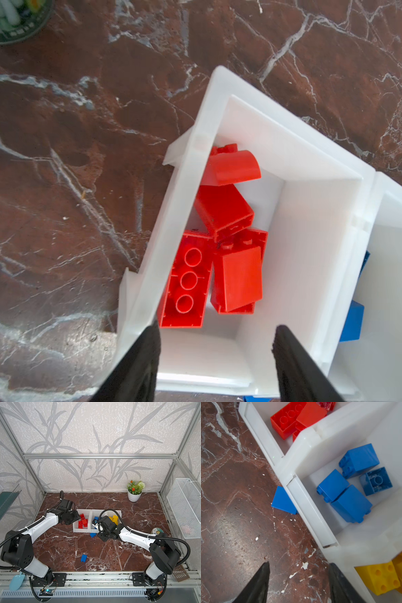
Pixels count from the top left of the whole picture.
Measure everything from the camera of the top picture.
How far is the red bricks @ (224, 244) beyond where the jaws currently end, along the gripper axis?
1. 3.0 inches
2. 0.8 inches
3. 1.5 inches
1. 3.0 inches
